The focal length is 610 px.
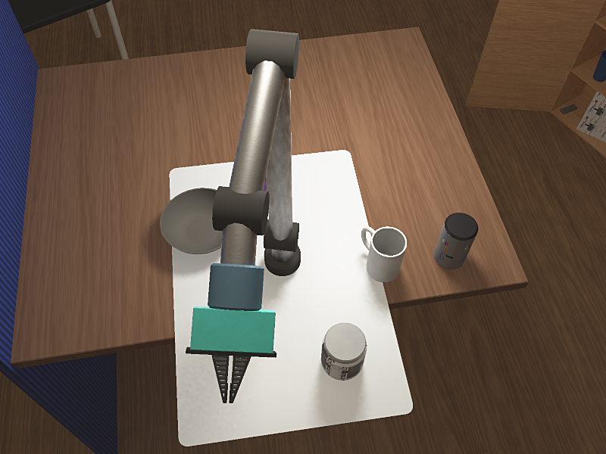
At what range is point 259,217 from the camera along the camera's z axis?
75.6cm

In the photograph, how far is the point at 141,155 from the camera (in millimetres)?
1441

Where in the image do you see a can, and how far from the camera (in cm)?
(455,240), 118.4 cm

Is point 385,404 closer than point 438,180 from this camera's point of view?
Yes

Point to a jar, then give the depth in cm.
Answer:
(343, 351), 107.3 cm

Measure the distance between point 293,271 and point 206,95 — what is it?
1.859ft

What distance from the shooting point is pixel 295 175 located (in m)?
1.409

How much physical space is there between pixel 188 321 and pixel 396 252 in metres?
0.446

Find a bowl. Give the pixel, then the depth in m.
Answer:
[191,222], 1.331 m

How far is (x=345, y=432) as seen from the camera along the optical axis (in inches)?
74.65

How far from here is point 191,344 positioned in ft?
2.448

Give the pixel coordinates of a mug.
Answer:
[386, 246]

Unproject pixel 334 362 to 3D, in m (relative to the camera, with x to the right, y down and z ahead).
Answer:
(0.056, 0.240, 1.080)

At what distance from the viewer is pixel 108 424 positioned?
1.803 metres

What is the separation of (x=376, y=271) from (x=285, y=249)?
0.195 metres

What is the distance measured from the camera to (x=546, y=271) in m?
2.220

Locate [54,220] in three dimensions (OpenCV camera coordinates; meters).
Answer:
(-0.546, -0.014, 1.337)

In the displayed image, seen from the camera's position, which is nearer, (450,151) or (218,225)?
(218,225)

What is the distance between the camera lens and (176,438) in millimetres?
1882

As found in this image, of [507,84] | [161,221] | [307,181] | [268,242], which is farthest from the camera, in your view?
[507,84]

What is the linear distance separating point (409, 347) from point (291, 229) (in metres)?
1.050
